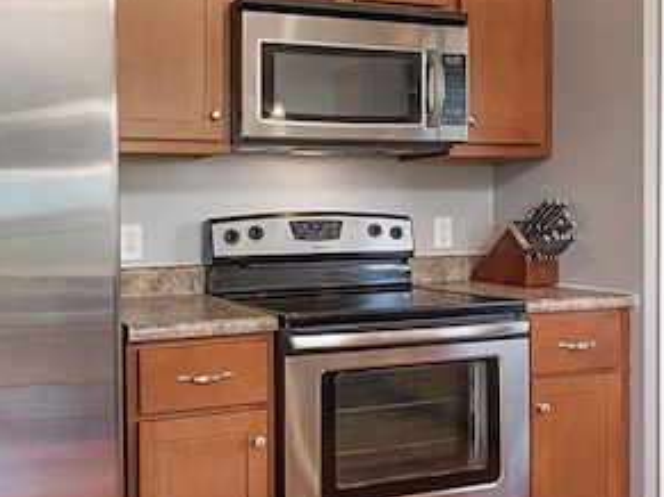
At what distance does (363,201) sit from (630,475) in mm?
1277

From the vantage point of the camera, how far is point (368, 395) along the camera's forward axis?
253cm

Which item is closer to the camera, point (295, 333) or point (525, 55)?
point (295, 333)

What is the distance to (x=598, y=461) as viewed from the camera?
291 cm

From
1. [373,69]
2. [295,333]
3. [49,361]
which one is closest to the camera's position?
[49,361]

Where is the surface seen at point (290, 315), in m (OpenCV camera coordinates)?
(-0.11, 0.18, 2.42)

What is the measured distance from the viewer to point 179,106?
2.67 m

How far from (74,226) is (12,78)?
0.33 metres

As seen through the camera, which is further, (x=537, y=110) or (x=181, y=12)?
(x=537, y=110)

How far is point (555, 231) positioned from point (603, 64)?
57 centimetres

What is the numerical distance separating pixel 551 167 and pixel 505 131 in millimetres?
245

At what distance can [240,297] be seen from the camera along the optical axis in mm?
2951

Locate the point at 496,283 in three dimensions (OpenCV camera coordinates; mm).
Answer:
(584, 127, 3281)

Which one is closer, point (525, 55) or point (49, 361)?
point (49, 361)

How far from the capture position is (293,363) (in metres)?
2.40

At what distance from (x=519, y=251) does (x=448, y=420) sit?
775 mm

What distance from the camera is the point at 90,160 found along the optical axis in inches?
76.9

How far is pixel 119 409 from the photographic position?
6.58ft

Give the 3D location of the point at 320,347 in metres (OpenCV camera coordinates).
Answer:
(-0.03, 0.27, 2.42)

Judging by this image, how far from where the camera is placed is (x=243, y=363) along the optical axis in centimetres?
237

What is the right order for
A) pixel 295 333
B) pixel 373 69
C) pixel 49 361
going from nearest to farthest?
pixel 49 361 < pixel 295 333 < pixel 373 69

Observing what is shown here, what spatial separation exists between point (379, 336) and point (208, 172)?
910 mm

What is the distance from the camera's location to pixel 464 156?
123 inches
